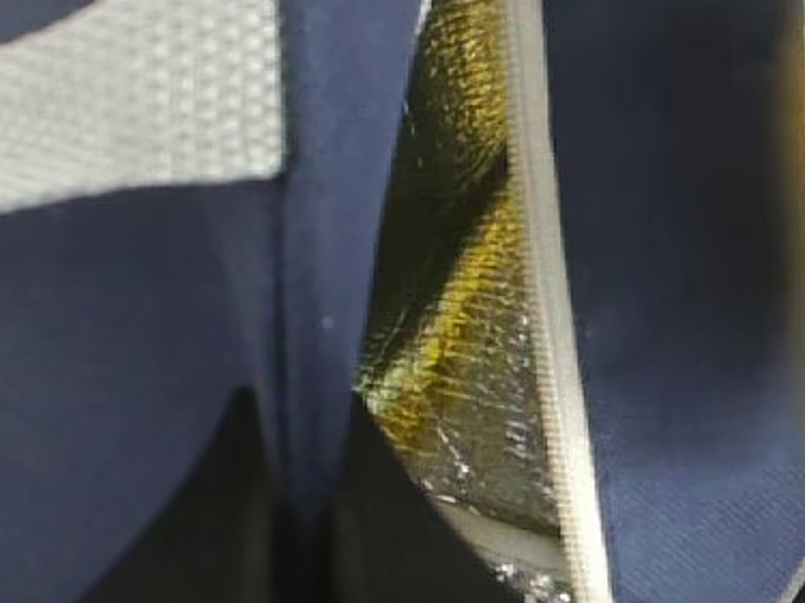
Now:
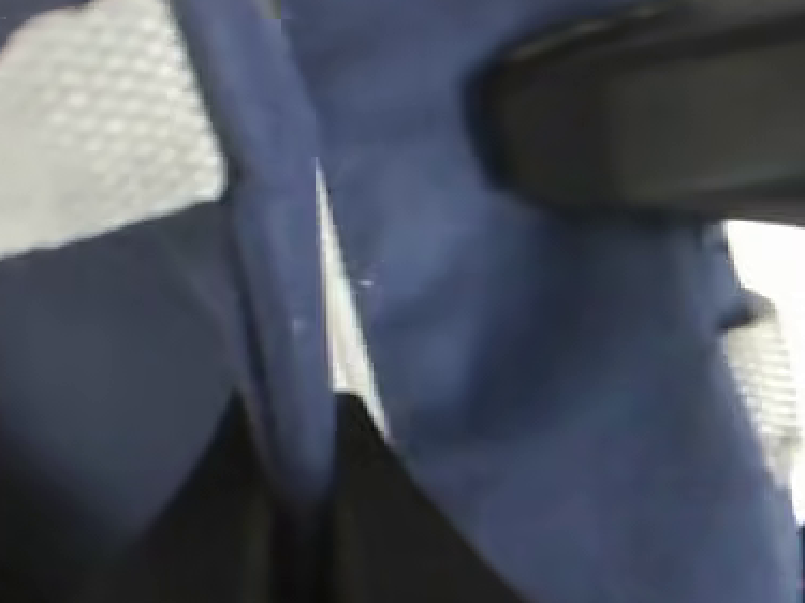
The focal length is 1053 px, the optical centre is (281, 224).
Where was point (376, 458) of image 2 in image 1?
on the gripper
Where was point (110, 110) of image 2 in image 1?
moved
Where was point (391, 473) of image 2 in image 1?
on the gripper
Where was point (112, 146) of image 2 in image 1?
moved
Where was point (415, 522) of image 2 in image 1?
on the gripper
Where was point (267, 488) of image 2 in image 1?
on the gripper
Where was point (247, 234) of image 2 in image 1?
moved
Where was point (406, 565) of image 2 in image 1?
on the gripper
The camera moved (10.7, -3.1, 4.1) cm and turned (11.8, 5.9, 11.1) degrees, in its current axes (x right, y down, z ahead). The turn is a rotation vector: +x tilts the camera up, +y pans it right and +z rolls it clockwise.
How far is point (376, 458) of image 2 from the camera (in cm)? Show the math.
Same point in image 1: it moves with the camera, so can't triangulate
Estimated depth ≈ 10.0 cm
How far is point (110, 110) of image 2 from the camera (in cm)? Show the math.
Same point in image 1: it moved, so can't triangulate
Estimated depth ≈ 9.9 cm
